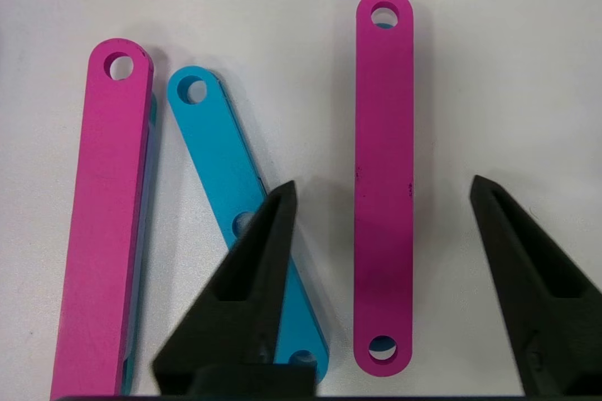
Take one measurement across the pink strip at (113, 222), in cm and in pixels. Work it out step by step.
True span ≈ 2.1 cm
Edges: (72, 217), (137, 225)
Span in pixels = √((137 - 72)² + (225 - 217)²) = 65 px
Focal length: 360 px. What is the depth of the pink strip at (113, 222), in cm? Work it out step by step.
Depth = focal length × true span / span in pixels = 360 × 2.1 / 65 = 11.6 cm
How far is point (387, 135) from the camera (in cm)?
12.3
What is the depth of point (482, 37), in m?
0.137
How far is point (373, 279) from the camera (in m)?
0.121
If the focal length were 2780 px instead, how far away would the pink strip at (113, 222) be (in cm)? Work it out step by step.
Depth = focal length × true span / span in pixels = 2780 × 2.1 / 65 = 89.8 cm
